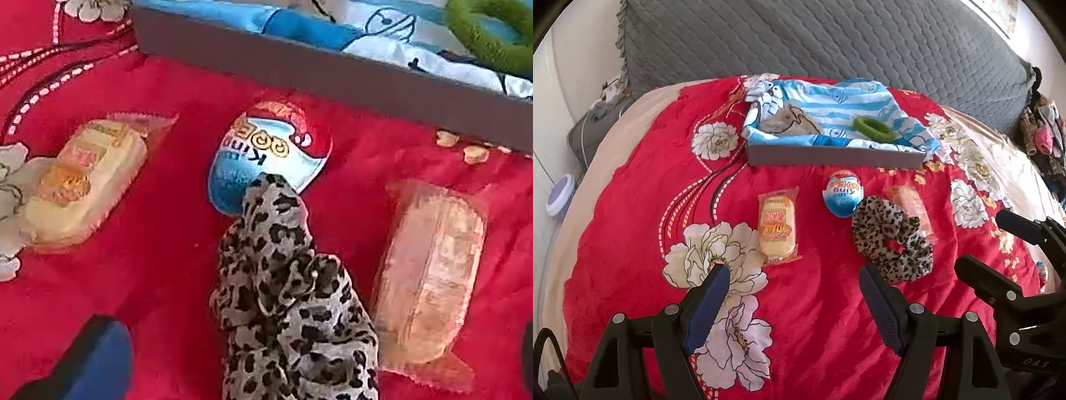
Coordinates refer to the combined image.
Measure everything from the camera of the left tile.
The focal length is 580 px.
> How wide does the orange snack pack @ (431, 270) measure? Answer in cm.
4.1 cm wide.
> Estimate the camera's range to the leopard-print scrunchie @ (290, 321). Answer in cm.
20.1 cm, roughly.
